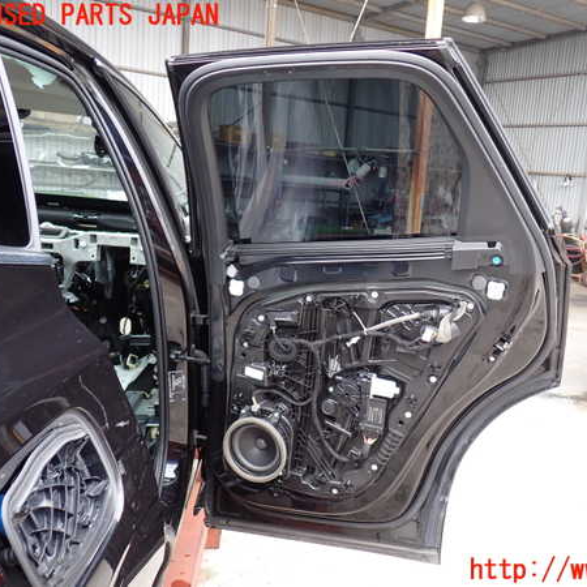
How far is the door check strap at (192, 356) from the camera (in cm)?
164.5
